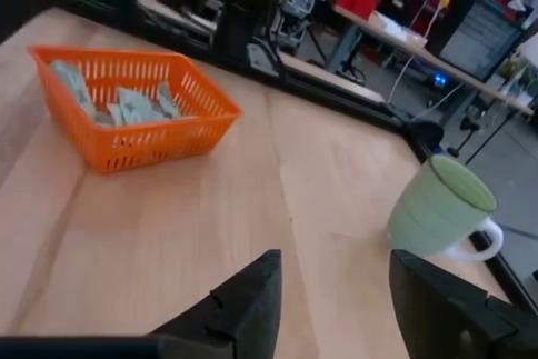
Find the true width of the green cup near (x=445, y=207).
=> 9.5 cm
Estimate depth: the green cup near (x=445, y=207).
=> 35.6 cm
